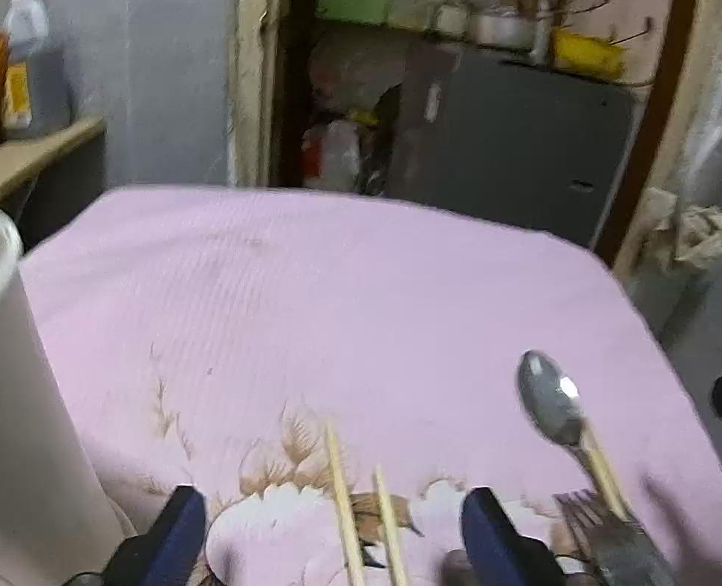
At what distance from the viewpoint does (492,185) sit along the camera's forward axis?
1.080m

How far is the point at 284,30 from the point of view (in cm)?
66.1

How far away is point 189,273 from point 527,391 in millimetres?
203

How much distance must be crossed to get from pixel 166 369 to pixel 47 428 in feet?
0.437

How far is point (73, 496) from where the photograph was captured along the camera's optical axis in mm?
83

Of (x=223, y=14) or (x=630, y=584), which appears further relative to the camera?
(x=223, y=14)

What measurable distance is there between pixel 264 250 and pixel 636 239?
0.738 metres

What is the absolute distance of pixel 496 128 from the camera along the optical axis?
0.993m

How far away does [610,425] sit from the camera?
0.224m

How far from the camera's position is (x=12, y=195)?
489mm

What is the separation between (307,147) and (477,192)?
67.3cm

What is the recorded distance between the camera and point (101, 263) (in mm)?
260

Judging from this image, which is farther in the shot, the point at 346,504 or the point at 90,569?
the point at 346,504

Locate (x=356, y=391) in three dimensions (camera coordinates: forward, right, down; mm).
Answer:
(213, -2, 46)

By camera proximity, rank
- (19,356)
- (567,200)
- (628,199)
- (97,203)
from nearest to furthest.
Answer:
(19,356), (97,203), (628,199), (567,200)

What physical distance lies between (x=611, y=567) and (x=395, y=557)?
3.87 inches

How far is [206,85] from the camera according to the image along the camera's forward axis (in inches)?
23.50

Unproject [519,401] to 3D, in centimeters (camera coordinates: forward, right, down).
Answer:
(22.8, 8.5, 5.5)

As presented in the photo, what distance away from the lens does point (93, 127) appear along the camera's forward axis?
22.79 inches

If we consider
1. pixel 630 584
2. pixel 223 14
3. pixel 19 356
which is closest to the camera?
pixel 19 356

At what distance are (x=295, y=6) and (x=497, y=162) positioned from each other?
785 millimetres

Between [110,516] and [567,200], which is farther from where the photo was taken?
[567,200]

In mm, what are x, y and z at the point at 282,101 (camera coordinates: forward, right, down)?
(745, -130, -340)
